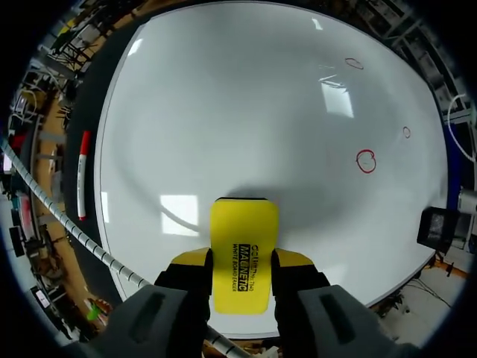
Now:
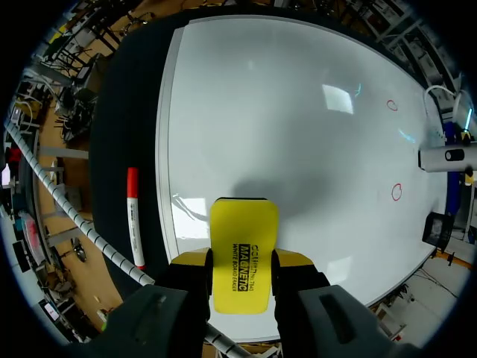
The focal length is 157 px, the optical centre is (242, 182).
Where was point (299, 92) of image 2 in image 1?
[215, 52]
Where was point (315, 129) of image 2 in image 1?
[223, 79]
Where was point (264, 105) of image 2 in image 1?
[177, 68]
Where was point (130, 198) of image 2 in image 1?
[81, 155]
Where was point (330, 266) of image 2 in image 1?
hidden
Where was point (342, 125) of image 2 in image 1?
[262, 73]
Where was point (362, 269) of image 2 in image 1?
hidden
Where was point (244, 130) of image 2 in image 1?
[155, 91]
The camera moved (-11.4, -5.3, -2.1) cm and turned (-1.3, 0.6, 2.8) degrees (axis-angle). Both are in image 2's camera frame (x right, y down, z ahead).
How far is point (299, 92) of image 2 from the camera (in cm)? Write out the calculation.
In image 1: (215, 52)
Lens distortion: too large to triangulate
Estimated depth ≈ 16.2 cm
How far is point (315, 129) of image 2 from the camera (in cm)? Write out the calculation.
In image 1: (223, 79)
Lens distortion: too large to triangulate
Estimated depth ≈ 16.4 cm
